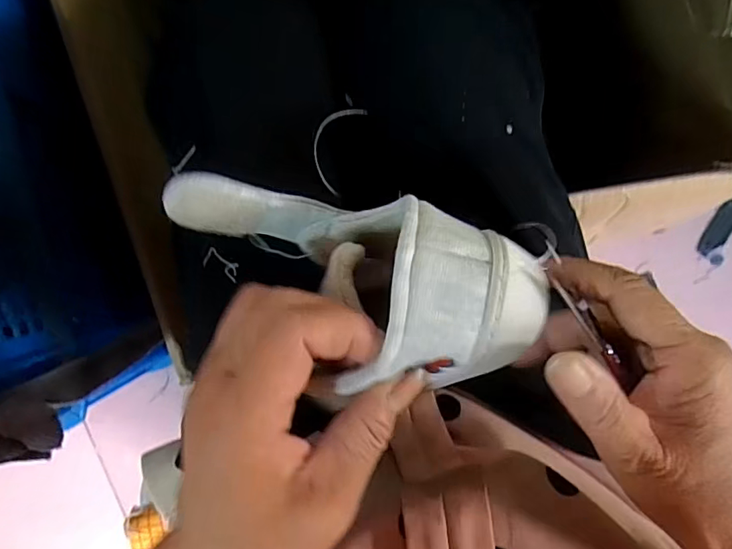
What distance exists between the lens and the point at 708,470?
7.55 inches

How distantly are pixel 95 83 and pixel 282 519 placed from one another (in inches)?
15.74

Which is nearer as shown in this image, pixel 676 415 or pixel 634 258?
pixel 676 415

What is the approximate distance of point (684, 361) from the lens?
0.20m

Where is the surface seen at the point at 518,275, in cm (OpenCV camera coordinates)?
(5.5, 0.0, 19.1)

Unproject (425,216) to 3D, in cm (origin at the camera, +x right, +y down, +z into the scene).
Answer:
(2.2, -2.2, 19.6)

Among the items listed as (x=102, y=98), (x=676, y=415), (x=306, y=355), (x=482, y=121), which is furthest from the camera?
(x=102, y=98)

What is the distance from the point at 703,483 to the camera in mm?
191

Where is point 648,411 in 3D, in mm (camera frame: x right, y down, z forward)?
(110, 53, 203)

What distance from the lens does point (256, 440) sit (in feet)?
0.54

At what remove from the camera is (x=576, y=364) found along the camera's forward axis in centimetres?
18.5

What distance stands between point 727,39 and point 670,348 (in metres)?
0.32

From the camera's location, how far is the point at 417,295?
181 mm

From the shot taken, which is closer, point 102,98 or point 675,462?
point 675,462

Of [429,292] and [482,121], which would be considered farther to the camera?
[482,121]

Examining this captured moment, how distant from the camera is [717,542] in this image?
195mm

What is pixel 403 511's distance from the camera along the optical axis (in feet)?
0.78

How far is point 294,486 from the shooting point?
7.14 inches

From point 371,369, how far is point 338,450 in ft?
0.10

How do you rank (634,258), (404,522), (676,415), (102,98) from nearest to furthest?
(676,415), (404,522), (102,98), (634,258)

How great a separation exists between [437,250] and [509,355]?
0.165 ft

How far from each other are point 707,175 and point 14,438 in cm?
48.1

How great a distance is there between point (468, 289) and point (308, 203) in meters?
0.09
